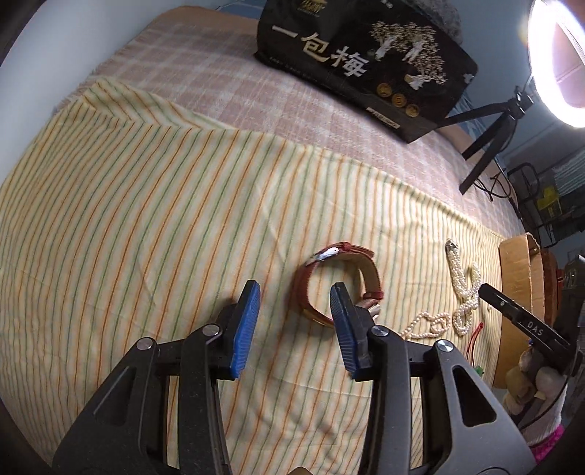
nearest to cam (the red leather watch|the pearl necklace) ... The red leather watch.
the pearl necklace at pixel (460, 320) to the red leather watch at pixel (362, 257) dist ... 17 centimetres.
